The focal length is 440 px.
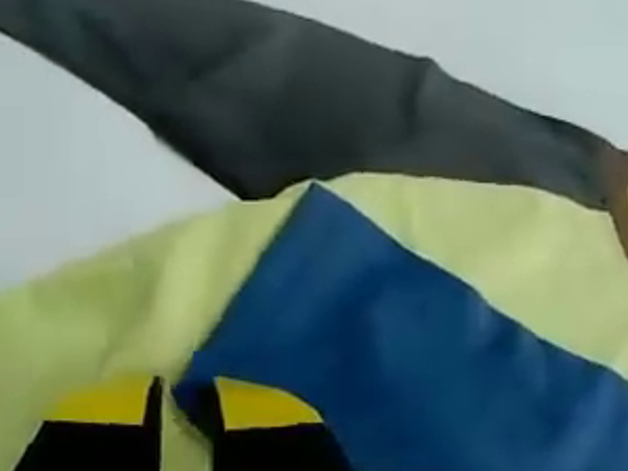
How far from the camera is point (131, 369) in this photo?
115 mm

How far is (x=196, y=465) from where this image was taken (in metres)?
0.111

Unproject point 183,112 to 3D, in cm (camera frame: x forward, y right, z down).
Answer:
(18.8, -5.7, -5.5)

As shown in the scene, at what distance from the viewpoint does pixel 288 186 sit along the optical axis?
17.6cm

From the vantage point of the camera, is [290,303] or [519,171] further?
[519,171]

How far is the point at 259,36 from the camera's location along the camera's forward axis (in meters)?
0.232

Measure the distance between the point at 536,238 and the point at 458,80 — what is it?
107 millimetres

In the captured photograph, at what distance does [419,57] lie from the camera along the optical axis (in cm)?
24.3

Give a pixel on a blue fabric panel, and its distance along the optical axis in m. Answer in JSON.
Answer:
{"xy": [509, 394], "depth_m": 0.139}

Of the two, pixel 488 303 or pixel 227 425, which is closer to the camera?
pixel 227 425

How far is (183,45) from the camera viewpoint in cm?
22.0

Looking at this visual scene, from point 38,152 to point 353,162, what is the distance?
13.8 centimetres

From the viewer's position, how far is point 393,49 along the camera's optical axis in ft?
0.816

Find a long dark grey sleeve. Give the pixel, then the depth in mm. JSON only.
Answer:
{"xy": [278, 89], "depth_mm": 206}

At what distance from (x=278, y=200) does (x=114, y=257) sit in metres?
0.059

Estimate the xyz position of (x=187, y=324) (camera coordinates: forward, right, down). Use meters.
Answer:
(0.125, -0.036, 0.027)

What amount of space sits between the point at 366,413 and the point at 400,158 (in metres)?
0.110

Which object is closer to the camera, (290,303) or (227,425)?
(227,425)

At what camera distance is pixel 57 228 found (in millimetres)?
148
